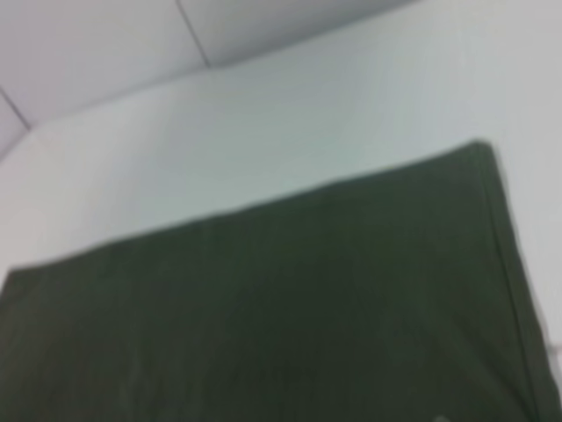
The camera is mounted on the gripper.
Operator: I'd like to know the distance between the surface at (x=275, y=113) and the surface at (x=196, y=16). In m, please. A rough figure will do.
Robot: 0.27m
Operator: Which has more distance from the camera: the surface at (x=74, y=27) or the surface at (x=407, y=15)?
Robot: The surface at (x=74, y=27)
Operator: which one is more distant the surface at (x=196, y=16) or the surface at (x=350, y=53)
Robot: The surface at (x=196, y=16)
